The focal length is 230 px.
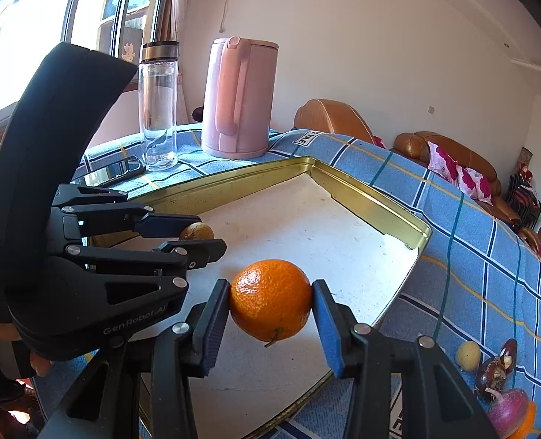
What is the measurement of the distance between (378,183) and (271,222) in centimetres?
19.7

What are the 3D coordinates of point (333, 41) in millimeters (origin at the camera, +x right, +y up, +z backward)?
(652, 1862, -1720)

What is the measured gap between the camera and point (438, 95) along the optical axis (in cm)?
184.3

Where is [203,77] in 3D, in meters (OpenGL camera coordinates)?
(-0.721, 1.552, -2.010)

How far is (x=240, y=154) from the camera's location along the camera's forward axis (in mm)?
400

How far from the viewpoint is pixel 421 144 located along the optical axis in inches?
76.18

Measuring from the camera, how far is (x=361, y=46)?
1.704 metres

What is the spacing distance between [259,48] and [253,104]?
104 mm

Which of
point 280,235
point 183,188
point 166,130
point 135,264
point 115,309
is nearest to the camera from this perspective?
point 115,309

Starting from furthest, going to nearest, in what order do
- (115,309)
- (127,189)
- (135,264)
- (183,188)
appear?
(127,189) > (183,188) > (135,264) > (115,309)

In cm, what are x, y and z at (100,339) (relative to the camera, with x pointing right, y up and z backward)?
(-6.0, -4.2, -5.4)

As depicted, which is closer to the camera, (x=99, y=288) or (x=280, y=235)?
(x=99, y=288)

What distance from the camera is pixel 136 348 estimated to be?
0.062m

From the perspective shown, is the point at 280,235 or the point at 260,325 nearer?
the point at 260,325

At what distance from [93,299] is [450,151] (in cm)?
304.6

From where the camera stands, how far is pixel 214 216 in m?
0.237

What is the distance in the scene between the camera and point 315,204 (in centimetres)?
28.2

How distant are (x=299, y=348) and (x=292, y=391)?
0.032 metres

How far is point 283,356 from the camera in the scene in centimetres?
12.6

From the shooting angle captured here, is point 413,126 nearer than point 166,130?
No

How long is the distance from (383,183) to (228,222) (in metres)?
0.248

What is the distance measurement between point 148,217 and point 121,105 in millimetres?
1590

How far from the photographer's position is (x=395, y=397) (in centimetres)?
10.8
